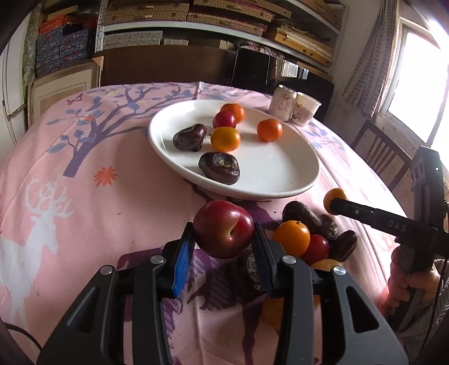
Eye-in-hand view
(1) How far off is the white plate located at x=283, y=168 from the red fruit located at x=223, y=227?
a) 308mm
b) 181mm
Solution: b
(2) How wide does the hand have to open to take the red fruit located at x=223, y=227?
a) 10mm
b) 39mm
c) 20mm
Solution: b
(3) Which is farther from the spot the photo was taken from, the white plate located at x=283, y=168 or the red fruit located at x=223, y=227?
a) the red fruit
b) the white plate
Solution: b
